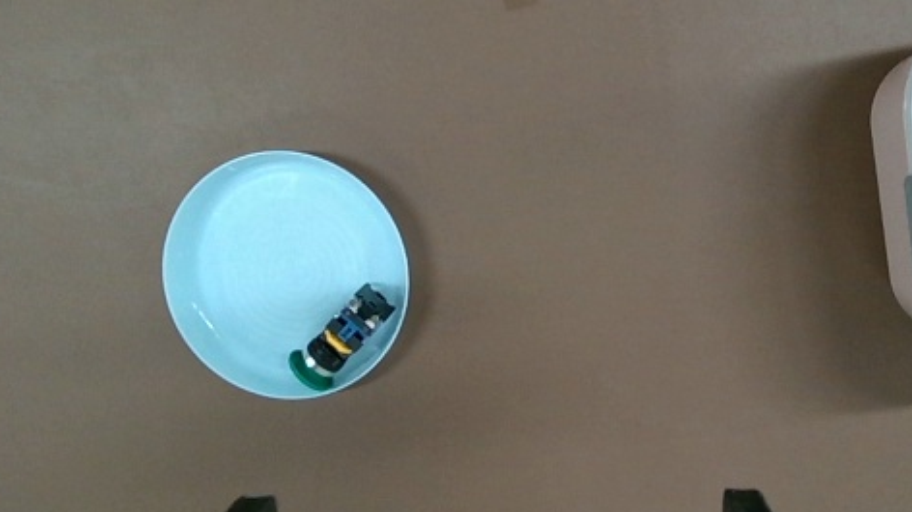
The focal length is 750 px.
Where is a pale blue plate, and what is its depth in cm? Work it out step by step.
Position in the image: (279, 234)
Edge pixels: (285, 151), (285, 397)
Size in the image = 397 - 151 = 246 px
Real size: about 18.2 cm
Distance from the camera = focal length * real size / size in the image = 750 * 18.2 / 246 = 55.5 cm
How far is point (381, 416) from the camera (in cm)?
57.1
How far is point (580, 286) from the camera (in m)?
0.550
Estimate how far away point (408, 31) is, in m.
0.535
